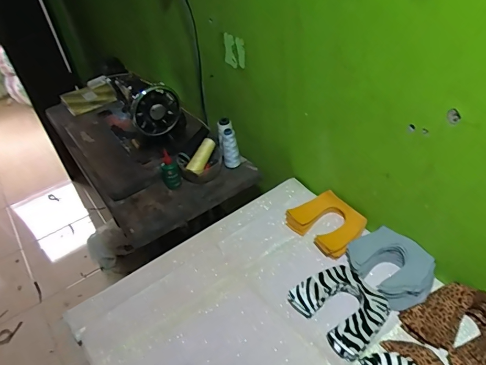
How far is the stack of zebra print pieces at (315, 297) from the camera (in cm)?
71.3
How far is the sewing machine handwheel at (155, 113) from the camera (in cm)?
104.1
